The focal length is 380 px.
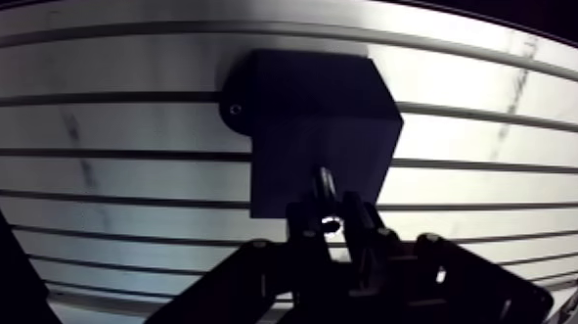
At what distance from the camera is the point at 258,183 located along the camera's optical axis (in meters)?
0.197

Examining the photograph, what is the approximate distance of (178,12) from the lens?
0.209 m

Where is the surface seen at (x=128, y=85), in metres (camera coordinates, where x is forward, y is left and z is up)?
(0.235, 0.108, 0.052)

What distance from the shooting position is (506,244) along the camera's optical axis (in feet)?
1.235

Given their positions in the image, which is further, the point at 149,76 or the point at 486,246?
the point at 486,246

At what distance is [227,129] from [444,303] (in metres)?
0.203

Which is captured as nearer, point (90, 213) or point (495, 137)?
point (495, 137)

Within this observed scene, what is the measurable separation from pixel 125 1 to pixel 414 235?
0.315 metres

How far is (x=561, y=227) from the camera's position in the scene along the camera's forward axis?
1.219ft

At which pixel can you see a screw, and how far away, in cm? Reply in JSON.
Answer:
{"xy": [235, 110], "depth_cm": 24.0}

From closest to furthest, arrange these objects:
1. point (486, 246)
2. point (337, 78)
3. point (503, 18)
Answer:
point (337, 78) < point (503, 18) < point (486, 246)

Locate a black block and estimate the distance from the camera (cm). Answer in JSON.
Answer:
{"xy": [312, 105], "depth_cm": 18.3}

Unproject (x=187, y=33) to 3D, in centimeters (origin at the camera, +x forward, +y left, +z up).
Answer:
(21.8, 6.2, 8.0)

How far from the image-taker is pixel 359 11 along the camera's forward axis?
0.217 m

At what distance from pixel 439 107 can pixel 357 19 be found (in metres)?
0.098

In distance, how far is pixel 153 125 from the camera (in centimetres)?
25.7

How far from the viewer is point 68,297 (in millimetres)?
392

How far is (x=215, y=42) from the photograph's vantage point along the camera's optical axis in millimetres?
223

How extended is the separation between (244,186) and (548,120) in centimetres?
27.6
